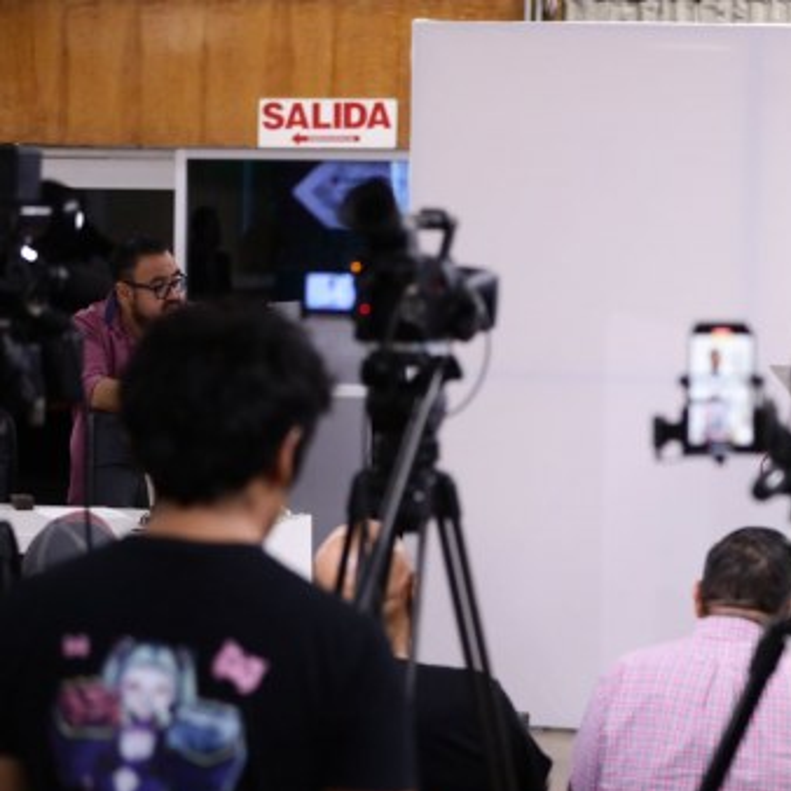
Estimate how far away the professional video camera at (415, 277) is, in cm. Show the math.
Opposite edges: (381, 177), (381, 343)
True span ≈ 24.1 cm
Span in pixels = 343 - 177 = 166 px
Focal length ≈ 3410 px
Depth = focal length · true span / span in pixels = 3410 · 24.1 / 166 = 495.1 cm
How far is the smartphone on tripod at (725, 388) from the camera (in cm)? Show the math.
Opposite edges: (720, 322), (720, 455)
True span ≈ 19.1 cm
Span in pixels = 455 - 322 = 133 px
Depth = focal length · true span / span in pixels = 3410 · 19.1 / 133 = 489.7 cm
